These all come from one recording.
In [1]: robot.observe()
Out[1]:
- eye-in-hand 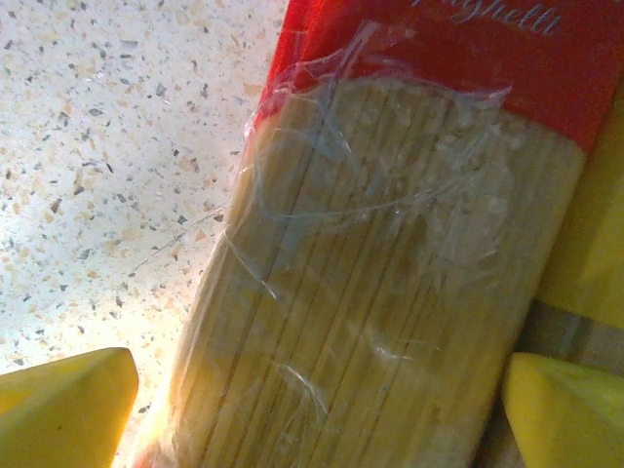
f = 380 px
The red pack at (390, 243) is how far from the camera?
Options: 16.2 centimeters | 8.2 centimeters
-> 8.2 centimeters
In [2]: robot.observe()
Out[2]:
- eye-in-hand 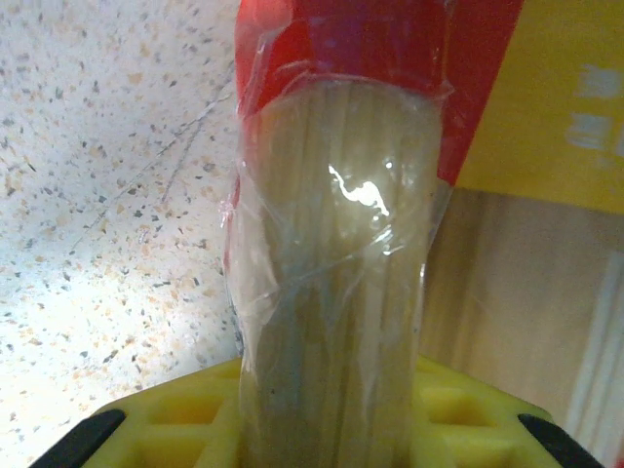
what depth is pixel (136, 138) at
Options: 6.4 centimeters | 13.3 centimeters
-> 13.3 centimeters
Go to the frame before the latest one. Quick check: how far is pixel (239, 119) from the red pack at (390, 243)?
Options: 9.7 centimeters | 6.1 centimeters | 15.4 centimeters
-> 6.1 centimeters
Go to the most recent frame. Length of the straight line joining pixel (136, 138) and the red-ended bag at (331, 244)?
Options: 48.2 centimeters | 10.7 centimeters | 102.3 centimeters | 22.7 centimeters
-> 10.7 centimeters
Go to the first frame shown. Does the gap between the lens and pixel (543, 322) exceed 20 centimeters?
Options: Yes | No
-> No
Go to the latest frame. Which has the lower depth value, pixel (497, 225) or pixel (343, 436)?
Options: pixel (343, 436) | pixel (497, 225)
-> pixel (343, 436)
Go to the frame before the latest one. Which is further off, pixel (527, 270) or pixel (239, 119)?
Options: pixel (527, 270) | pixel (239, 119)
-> pixel (239, 119)
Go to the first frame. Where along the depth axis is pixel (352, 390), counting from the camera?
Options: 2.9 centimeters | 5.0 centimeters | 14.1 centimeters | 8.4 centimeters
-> 8.4 centimeters
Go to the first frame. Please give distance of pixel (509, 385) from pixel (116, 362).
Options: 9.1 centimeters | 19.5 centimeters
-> 9.1 centimeters
